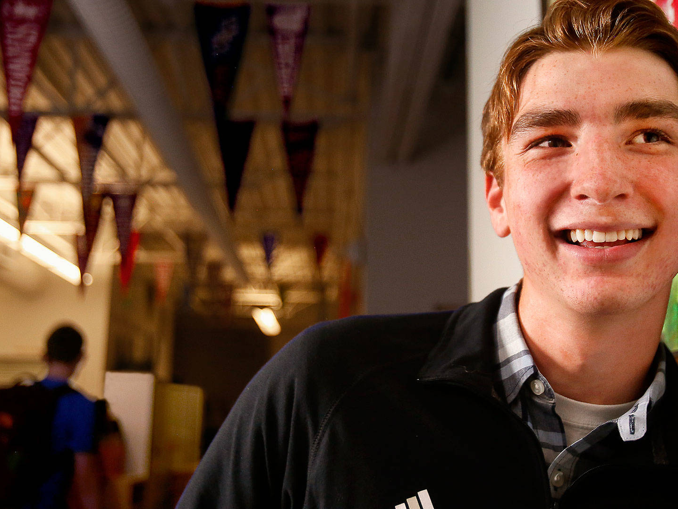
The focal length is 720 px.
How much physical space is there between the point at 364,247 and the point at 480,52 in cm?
653

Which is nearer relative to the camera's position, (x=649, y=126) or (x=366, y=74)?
(x=649, y=126)

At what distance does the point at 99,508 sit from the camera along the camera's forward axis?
9.98ft

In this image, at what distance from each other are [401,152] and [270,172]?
364cm

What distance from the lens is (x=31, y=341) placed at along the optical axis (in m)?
16.0

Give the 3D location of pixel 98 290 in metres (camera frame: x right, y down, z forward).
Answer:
(-5.38, 0.81, 16.62)

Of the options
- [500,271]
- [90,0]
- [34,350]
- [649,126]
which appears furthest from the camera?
[34,350]

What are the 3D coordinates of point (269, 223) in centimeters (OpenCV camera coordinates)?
(-142, -64, 1495)

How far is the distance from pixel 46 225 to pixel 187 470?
471 inches

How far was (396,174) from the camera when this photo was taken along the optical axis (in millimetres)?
8267

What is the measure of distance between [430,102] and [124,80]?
342cm

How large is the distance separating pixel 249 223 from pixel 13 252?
14.6 ft

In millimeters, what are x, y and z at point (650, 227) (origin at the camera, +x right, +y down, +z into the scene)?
(412, -36, 928)

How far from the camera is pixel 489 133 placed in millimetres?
1198

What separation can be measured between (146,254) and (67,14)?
388 inches

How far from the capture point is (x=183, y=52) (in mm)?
8324

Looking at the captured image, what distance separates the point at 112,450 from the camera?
2.86m

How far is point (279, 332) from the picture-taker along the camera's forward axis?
67.8 ft

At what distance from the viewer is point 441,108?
8.04 m

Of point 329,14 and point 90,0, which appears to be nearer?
point 90,0

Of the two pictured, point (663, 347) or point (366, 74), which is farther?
point (366, 74)

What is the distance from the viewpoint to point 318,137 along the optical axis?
34.2 ft

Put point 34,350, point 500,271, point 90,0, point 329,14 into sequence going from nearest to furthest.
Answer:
point 500,271 < point 90,0 < point 329,14 < point 34,350
